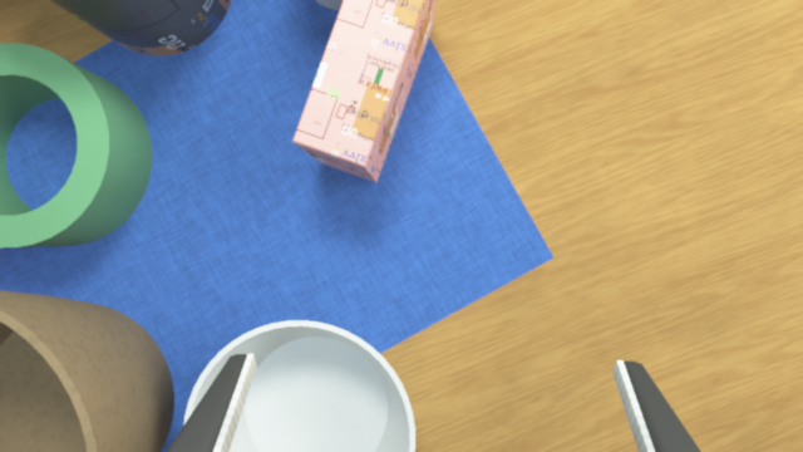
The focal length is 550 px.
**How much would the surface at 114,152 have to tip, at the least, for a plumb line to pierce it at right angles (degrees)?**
89

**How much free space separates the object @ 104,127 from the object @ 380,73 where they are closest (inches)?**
4.1

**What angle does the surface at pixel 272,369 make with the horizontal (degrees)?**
0

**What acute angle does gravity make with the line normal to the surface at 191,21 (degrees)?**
89

